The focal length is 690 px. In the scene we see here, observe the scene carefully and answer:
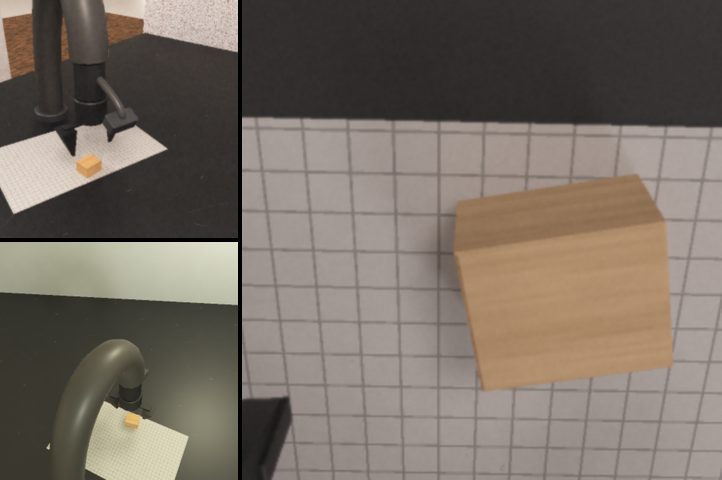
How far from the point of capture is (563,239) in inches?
5.12

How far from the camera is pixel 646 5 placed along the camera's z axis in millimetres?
138

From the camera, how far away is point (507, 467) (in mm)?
191

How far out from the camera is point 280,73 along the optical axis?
0.14 m

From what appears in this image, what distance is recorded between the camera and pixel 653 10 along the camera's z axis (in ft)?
0.45

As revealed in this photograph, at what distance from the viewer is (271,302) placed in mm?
167

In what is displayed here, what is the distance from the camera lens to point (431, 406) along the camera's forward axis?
0.594 feet

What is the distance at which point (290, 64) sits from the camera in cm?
14.2
